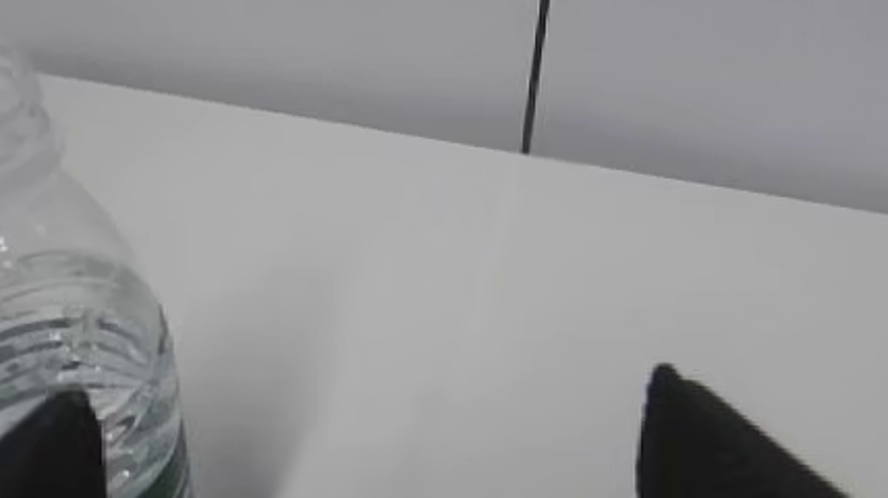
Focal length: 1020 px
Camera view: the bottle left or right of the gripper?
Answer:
left
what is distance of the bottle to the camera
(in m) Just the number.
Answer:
0.200
